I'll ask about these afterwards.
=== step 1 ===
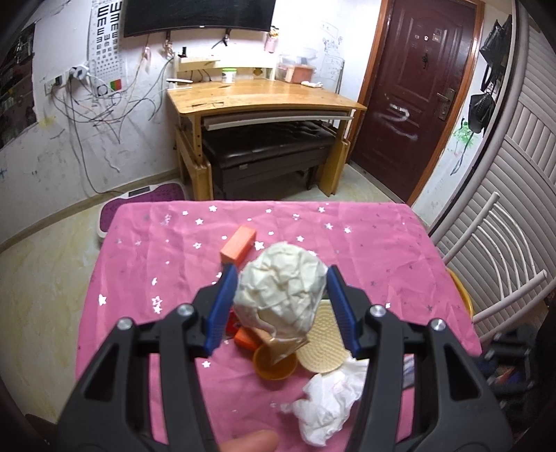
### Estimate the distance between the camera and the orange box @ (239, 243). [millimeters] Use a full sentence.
The picture puts the orange box @ (239, 243) at a depth of 260 mm.

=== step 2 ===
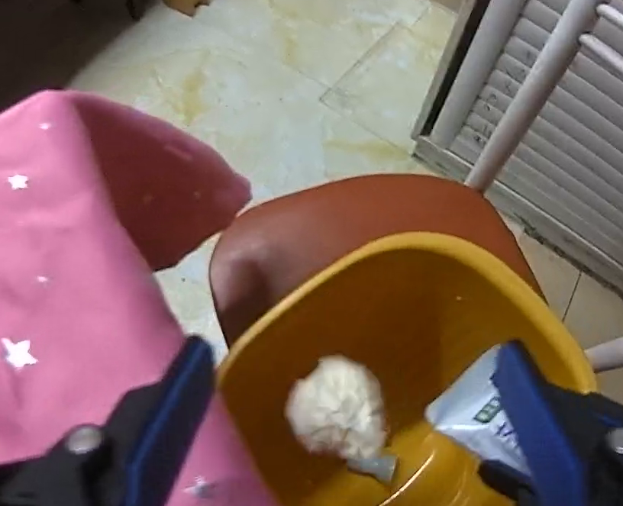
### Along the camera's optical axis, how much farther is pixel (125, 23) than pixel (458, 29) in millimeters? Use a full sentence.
From the viewpoint, pixel (125, 23) is farther than pixel (458, 29) by approximately 499 mm.

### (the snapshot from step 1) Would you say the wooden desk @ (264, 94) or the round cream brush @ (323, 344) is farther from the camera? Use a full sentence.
Of the wooden desk @ (264, 94) and the round cream brush @ (323, 344), the more remote from the camera is the wooden desk.

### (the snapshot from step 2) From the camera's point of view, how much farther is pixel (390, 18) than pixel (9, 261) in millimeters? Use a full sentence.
Behind pixel (9, 261), at a greater camera distance, sits pixel (390, 18), by 1117 mm.

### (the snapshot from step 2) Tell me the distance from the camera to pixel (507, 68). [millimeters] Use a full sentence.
The camera is separated from pixel (507, 68) by 718 mm.

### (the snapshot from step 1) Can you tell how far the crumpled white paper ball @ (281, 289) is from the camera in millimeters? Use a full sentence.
From the lens, the crumpled white paper ball @ (281, 289) is about 98 mm away.

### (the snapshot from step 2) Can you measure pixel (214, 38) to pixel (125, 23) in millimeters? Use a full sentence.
The real-world distance between pixel (214, 38) and pixel (125, 23) is approximately 302 mm.

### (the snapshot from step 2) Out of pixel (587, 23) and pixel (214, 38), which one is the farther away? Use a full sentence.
Comparing pixel (214, 38) and pixel (587, 23), the more distant object is pixel (214, 38).

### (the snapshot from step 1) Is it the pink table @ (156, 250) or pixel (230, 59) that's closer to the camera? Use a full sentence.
Between the pink table @ (156, 250) and pixel (230, 59), the one that comes first in depth is the pink table @ (156, 250).

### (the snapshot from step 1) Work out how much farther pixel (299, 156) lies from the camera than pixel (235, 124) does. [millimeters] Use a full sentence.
The front-to-back separation from pixel (235, 124) back to pixel (299, 156) is 409 mm.

